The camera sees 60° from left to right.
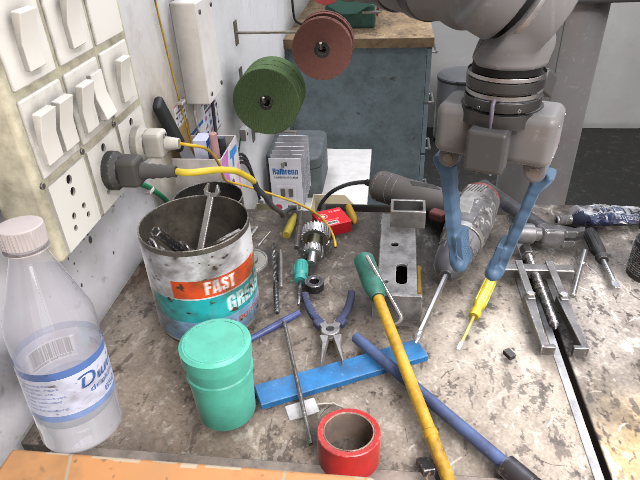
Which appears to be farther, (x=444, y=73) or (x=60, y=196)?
(x=444, y=73)

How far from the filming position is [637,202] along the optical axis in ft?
7.86

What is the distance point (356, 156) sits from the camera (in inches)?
67.63

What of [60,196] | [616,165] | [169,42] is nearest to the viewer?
[60,196]

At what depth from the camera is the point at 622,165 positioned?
269.7cm

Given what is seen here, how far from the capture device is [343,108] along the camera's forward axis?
5.911 ft

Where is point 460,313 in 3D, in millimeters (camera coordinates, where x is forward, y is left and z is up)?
(635, -161, -84)

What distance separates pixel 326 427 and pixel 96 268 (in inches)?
13.00

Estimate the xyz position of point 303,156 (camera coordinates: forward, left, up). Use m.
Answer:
(1.227, 0.037, 0.185)

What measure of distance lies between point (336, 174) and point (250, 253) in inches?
41.29

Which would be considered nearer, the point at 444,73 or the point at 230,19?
the point at 230,19

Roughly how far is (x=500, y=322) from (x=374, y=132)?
1296mm

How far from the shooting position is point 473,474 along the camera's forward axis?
46.4 cm

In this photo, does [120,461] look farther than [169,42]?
No

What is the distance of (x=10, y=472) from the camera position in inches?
13.16

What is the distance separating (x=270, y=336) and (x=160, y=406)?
13.8cm

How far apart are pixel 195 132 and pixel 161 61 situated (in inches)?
6.57

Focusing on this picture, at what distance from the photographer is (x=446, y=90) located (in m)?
2.81

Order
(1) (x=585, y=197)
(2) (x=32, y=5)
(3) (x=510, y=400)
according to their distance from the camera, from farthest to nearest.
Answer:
1. (1) (x=585, y=197)
2. (3) (x=510, y=400)
3. (2) (x=32, y=5)

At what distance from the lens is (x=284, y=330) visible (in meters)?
0.61

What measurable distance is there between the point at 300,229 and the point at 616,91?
2836 millimetres

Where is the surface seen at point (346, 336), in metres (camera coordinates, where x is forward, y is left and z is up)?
(0.610, -0.029, -0.107)

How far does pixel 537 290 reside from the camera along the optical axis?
2.119 ft
